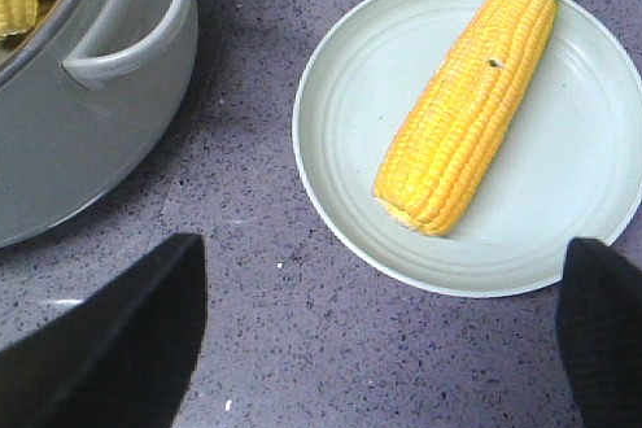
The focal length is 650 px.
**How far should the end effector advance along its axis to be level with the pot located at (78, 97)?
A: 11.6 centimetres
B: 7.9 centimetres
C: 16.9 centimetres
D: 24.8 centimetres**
C: 16.9 centimetres

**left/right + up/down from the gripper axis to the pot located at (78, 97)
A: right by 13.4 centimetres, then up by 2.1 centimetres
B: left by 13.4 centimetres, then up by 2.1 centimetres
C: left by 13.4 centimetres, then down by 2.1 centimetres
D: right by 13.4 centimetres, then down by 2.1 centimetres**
C: left by 13.4 centimetres, then down by 2.1 centimetres

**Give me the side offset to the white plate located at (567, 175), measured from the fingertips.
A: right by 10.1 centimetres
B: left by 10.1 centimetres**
A: right by 10.1 centimetres

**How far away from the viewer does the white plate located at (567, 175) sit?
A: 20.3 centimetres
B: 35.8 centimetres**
B: 35.8 centimetres

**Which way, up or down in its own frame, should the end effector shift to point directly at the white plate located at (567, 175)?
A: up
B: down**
B: down

